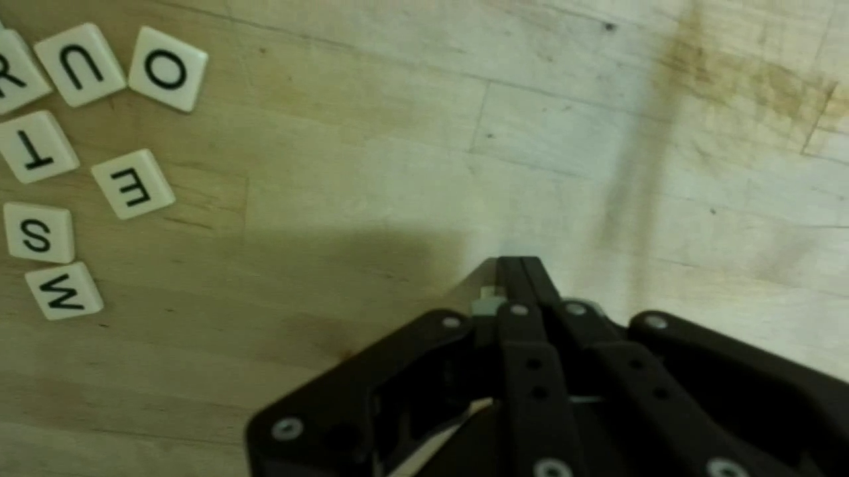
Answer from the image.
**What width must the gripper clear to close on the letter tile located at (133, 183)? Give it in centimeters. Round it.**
Approximately 2 cm.

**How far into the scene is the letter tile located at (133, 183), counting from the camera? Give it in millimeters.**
Estimated at 154 mm.

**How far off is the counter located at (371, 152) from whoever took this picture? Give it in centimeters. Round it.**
Around 16 cm.

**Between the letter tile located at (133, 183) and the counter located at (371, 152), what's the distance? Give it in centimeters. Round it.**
8 cm or so.

